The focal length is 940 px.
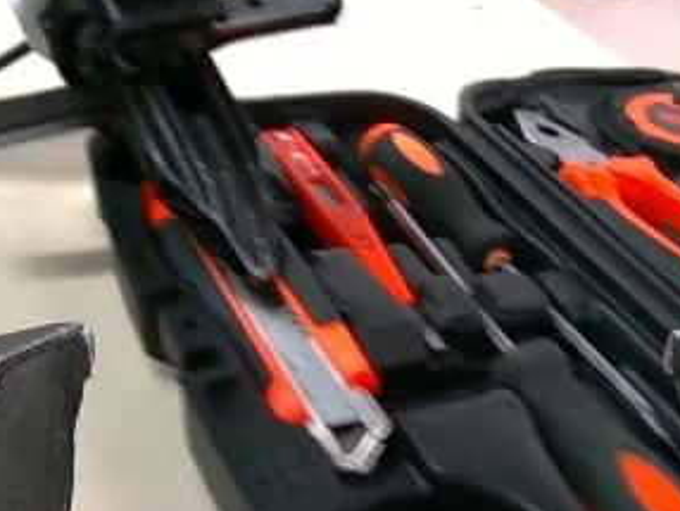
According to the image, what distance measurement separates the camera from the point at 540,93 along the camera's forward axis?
399 millimetres

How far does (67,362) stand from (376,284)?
179 mm

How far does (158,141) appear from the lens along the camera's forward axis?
269 mm

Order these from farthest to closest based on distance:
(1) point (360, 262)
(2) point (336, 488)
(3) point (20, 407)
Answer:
(1) point (360, 262) > (2) point (336, 488) > (3) point (20, 407)

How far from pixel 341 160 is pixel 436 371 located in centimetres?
11.0

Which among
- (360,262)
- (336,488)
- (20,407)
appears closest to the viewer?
(20,407)

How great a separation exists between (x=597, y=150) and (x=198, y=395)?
0.207 meters

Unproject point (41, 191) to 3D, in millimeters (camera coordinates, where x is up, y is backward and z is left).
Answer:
(23, -330, 105)

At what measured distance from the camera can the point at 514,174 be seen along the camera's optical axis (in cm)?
32.8

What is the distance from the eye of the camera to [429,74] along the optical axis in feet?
1.554

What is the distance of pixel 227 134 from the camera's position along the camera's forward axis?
0.272 m

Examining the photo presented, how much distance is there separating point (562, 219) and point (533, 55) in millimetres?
233

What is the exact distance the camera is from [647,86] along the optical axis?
0.407 metres

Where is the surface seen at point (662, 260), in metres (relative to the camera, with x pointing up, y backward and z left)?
(-0.001, -0.291, -0.099)

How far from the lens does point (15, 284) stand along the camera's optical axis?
0.933ft

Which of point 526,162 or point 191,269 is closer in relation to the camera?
point 191,269

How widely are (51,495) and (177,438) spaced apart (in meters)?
0.162

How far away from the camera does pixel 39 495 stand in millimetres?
81

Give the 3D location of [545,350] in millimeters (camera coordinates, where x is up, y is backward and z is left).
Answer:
(-26, -255, -56)

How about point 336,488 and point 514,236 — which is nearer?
point 336,488

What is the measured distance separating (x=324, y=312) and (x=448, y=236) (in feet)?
0.246

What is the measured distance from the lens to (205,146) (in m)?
0.270

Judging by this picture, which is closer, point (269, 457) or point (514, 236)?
point (269, 457)
